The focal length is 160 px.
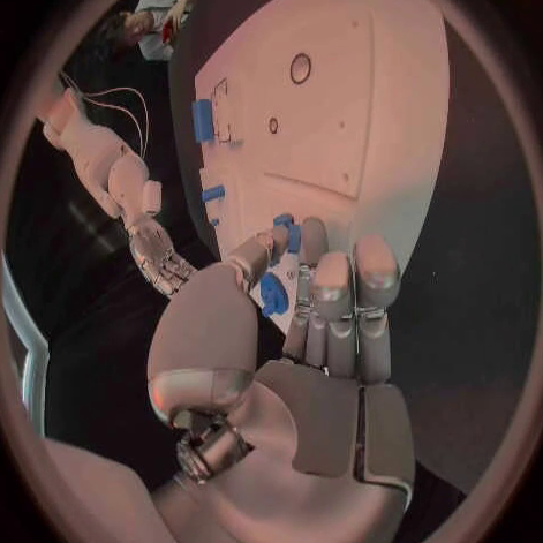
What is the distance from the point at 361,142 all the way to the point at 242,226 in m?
0.195

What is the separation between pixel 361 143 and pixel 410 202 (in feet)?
0.154

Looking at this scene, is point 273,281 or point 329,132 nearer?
point 329,132

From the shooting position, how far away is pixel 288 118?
11.3cm

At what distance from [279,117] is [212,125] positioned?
15.9 cm

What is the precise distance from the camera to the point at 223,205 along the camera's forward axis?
26.5 centimetres

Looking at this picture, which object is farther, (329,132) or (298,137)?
(298,137)

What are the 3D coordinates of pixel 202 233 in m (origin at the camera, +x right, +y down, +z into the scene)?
(-0.219, -0.096, 0.462)

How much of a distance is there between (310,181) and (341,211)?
0.034 meters

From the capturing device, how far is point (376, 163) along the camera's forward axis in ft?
0.278

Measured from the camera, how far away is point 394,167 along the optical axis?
7.7 cm

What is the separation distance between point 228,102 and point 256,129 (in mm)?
52

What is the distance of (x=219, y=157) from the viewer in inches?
9.05

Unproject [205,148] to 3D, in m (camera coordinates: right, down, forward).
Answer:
(-0.131, -0.196, 0.259)

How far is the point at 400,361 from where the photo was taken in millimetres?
121

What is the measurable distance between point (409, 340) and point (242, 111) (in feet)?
0.899

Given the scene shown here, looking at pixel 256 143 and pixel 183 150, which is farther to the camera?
pixel 183 150

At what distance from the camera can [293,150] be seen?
0.408 feet

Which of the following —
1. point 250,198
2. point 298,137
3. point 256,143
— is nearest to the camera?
point 298,137

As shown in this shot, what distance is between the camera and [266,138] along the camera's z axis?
0.465 feet

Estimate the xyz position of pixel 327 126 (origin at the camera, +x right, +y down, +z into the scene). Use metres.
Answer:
(0.042, -0.088, 0.094)

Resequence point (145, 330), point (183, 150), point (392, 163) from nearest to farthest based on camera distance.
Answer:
point (392, 163), point (183, 150), point (145, 330)

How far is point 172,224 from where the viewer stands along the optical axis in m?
0.841
